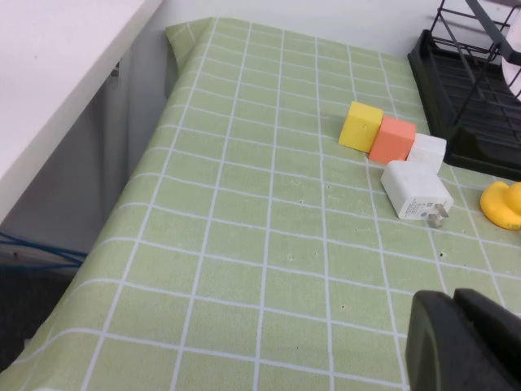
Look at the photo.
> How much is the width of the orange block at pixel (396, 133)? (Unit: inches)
1.4
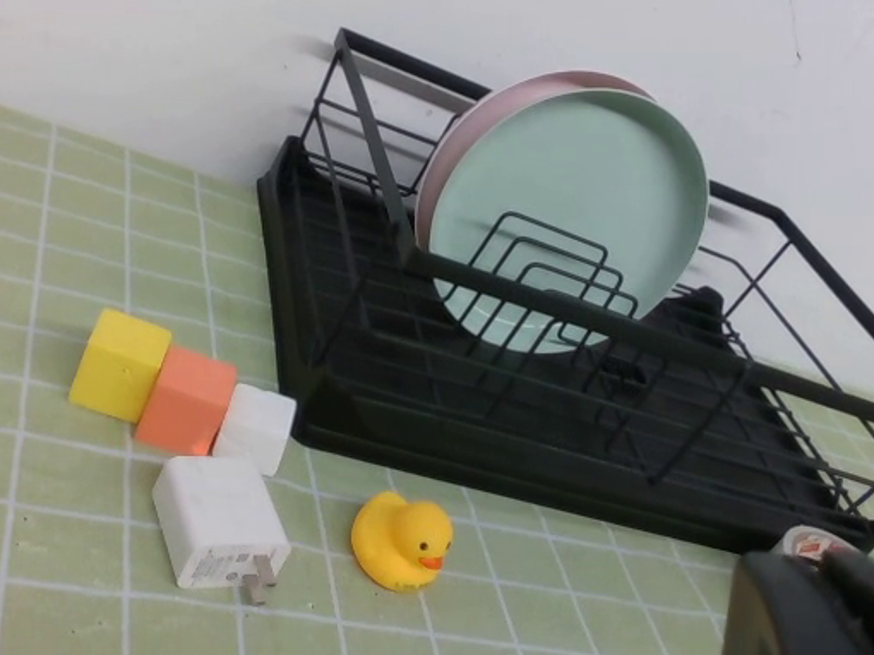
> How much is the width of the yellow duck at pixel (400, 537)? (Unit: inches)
1.9
